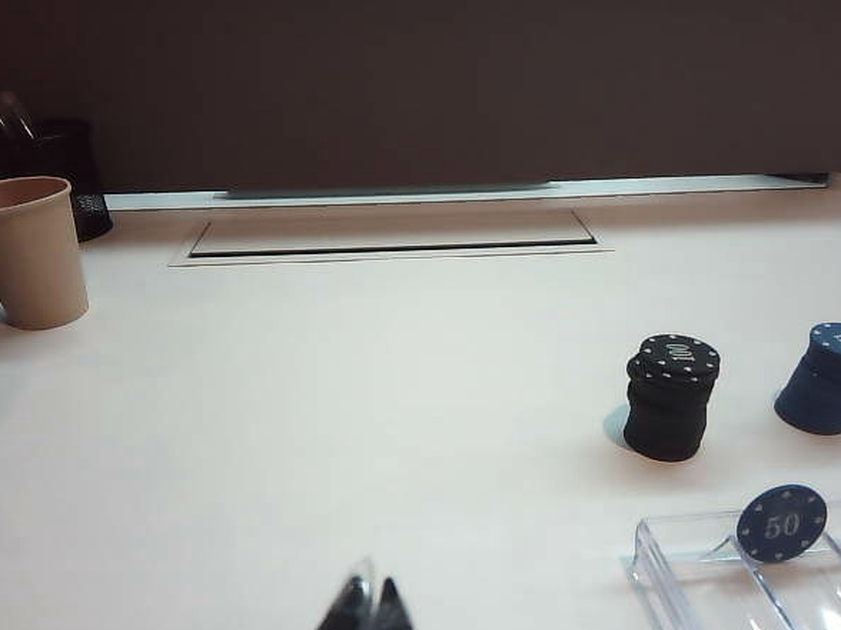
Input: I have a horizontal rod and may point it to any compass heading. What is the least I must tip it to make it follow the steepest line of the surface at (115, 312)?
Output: Roughly 0°
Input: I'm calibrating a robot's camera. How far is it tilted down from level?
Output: Roughly 28°
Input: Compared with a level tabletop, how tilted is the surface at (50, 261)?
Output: Roughly 84°
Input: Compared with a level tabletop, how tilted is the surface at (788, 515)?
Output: Roughly 81°
